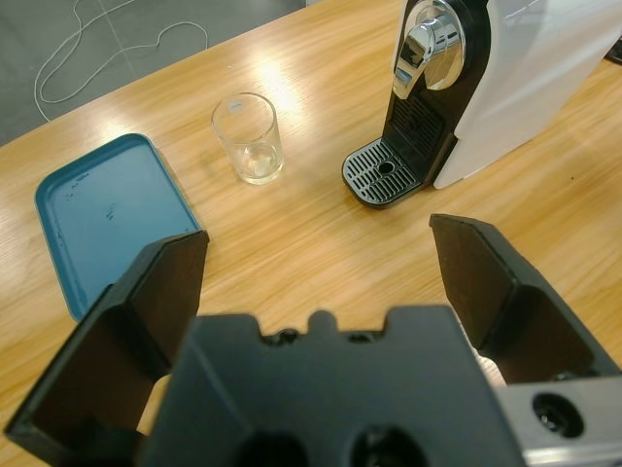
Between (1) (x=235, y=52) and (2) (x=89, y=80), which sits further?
(2) (x=89, y=80)

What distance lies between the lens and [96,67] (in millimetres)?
1552

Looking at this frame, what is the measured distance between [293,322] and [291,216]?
0.132 m

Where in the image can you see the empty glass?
[249, 138]

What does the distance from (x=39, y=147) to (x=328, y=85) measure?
1.461 ft

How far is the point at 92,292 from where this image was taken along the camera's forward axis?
0.341m

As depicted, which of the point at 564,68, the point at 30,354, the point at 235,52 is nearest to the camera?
the point at 564,68

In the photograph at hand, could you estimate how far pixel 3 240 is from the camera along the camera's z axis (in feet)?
1.216

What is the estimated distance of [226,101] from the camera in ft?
1.074

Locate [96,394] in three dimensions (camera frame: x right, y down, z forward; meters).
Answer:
(-0.050, 0.032, 0.064)

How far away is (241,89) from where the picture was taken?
44.3 cm

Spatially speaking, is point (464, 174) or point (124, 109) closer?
point (464, 174)

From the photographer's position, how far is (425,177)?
336 millimetres

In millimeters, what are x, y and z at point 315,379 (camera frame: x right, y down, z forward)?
(0, 21, 47)

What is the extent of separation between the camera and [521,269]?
0.074 m

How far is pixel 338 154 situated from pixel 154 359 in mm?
363

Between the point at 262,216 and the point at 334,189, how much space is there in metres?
0.100

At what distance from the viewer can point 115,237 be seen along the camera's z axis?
14.35 inches
